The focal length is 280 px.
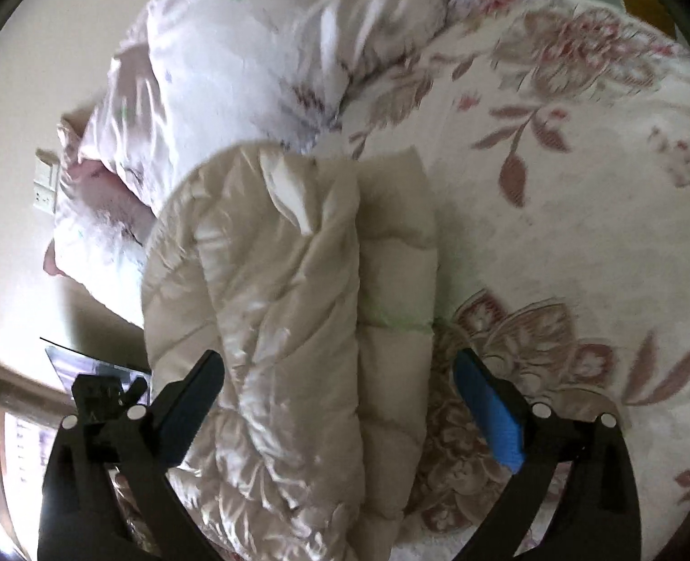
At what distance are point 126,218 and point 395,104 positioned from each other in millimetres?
469

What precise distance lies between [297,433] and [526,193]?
16.1 centimetres

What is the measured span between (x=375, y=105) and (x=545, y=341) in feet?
0.868

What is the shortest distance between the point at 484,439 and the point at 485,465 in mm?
14

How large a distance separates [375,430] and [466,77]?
0.258 meters

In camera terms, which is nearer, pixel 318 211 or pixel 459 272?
pixel 318 211

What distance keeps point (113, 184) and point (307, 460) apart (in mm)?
529

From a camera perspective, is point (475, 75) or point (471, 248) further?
point (475, 75)

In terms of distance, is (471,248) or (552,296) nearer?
(552,296)

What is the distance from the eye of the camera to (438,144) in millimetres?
179

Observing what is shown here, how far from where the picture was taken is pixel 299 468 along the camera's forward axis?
0.299 ft

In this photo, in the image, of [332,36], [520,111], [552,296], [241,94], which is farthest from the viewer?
[241,94]

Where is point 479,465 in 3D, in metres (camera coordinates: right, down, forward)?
(0.065, 0.089, 0.102)

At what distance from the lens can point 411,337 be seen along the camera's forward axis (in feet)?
0.402

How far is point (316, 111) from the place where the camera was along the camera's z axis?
0.271 metres

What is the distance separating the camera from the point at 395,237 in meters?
0.134

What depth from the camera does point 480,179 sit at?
0.486ft

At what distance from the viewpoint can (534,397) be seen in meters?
0.096

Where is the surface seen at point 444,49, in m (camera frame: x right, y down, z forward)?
(0.103, -0.233, 0.199)

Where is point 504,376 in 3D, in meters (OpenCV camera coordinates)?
(0.074, 0.044, 0.109)

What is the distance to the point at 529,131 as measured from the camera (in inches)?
5.03

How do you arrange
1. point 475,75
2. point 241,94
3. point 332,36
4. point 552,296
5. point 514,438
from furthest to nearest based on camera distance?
point 241,94 → point 332,36 → point 475,75 → point 552,296 → point 514,438

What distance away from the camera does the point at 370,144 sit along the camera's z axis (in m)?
0.236
